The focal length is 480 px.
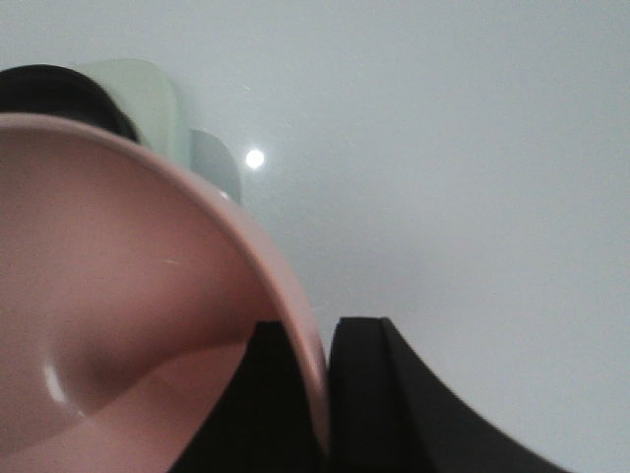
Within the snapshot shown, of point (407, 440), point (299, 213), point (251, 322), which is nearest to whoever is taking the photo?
point (407, 440)

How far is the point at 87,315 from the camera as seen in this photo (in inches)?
6.17

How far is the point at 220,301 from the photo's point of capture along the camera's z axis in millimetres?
154

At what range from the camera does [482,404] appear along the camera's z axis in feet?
0.864

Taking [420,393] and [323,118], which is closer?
[420,393]

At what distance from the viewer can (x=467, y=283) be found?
0.924ft

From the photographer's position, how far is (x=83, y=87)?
0.918 ft

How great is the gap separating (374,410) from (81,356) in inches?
4.46

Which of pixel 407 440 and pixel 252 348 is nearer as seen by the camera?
pixel 407 440

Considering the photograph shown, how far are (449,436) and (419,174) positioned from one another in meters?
0.246

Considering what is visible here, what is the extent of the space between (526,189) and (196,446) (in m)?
0.265

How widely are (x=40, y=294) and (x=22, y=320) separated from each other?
0.033 ft

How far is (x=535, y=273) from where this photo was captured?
0.904 feet

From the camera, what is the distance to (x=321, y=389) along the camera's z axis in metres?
0.091

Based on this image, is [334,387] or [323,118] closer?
[334,387]

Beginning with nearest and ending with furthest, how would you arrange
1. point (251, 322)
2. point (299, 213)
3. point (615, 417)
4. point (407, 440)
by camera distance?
point (407, 440) → point (251, 322) → point (615, 417) → point (299, 213)

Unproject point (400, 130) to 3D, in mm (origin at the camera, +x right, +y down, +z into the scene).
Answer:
(57, -61, 316)

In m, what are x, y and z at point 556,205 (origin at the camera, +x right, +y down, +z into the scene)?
(0.141, -0.011, 0.283)

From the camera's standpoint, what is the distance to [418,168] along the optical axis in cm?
30.6

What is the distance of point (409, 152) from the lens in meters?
0.310

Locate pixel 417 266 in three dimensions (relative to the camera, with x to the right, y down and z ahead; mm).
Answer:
(63, 25, 290)

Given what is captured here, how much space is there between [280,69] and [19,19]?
24.2 cm
